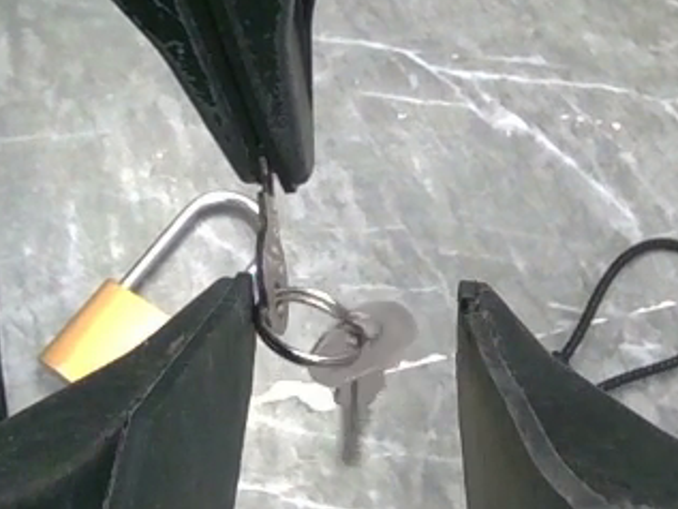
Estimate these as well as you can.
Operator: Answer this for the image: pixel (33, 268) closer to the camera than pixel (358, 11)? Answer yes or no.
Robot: Yes.
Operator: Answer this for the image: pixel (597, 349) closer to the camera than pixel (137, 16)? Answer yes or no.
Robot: No.
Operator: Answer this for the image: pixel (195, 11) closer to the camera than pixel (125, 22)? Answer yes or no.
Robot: Yes.
